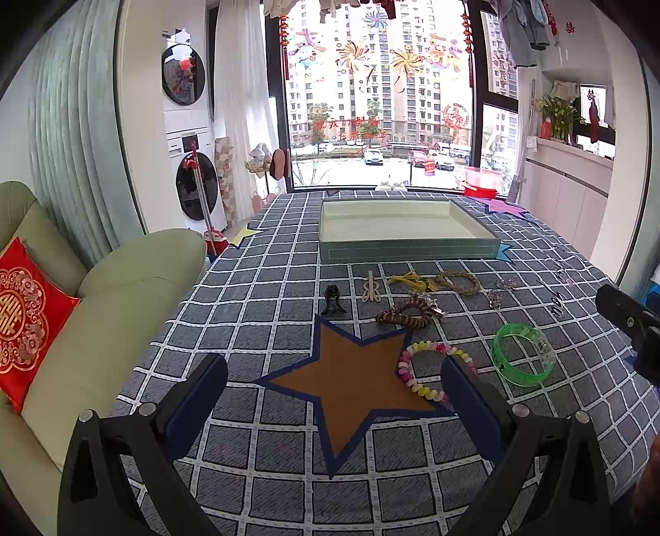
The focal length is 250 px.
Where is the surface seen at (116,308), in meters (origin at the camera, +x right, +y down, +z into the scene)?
(-0.497, 0.062, 0.427)

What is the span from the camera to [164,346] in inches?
9.07

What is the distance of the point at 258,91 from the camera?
1623 millimetres

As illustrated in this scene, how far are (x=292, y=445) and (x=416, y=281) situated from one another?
24.1cm

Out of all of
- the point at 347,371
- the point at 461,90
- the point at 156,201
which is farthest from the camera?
the point at 461,90

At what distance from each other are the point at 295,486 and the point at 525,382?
0.669 feet

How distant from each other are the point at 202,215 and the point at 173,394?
1.81m

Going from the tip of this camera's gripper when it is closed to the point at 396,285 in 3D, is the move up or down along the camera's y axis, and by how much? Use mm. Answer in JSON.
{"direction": "up", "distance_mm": 31}

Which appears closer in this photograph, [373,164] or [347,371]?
[347,371]

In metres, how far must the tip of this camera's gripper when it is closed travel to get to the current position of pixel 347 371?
0.09

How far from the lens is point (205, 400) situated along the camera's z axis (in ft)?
0.26

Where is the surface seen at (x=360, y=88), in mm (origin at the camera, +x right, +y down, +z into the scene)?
(238, -1641, 1693)

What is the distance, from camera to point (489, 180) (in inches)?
66.23

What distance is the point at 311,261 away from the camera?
1.204ft

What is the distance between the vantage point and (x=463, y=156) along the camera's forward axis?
1.91 m

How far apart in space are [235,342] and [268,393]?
7.4 centimetres

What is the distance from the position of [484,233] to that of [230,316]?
421mm

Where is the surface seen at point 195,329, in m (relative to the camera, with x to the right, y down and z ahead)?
(-0.157, 0.055, 0.258)

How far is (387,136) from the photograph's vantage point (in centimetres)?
192.3

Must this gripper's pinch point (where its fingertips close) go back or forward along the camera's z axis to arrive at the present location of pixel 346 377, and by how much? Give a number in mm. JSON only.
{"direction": "forward", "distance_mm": 73}

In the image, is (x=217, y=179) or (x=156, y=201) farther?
(x=217, y=179)

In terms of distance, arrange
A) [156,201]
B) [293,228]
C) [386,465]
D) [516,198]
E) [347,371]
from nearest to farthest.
[386,465]
[347,371]
[293,228]
[156,201]
[516,198]

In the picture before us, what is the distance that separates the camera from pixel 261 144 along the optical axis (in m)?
1.76

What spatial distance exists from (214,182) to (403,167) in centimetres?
160.7

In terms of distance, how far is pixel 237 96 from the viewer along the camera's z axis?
159.4cm

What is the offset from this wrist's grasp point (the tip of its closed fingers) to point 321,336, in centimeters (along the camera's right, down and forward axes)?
(-1.1, 1.9, 11.4)

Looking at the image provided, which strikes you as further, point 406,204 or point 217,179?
point 217,179
